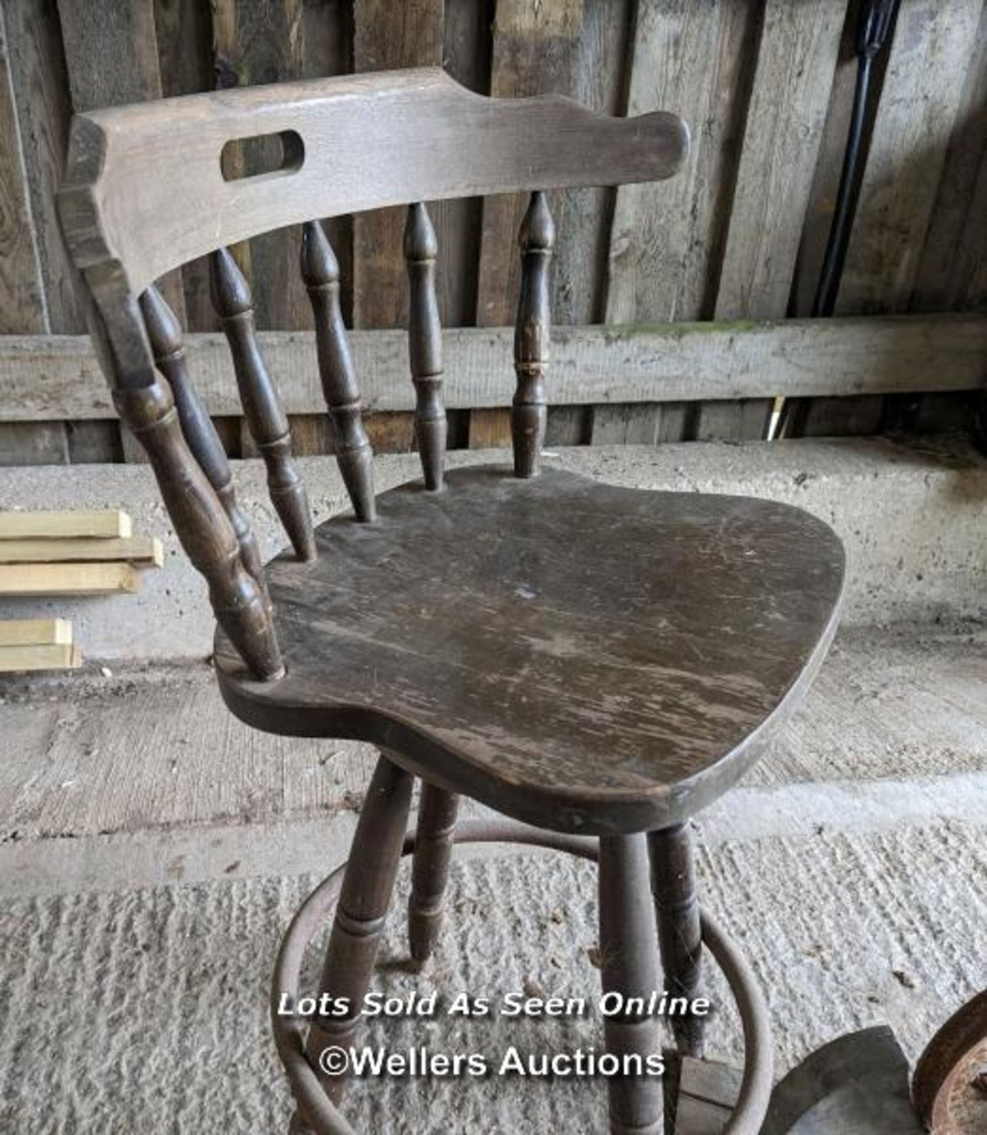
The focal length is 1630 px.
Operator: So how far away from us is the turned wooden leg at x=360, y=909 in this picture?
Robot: Around 4.4 ft.
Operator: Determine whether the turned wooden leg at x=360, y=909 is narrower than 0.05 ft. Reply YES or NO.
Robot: NO.
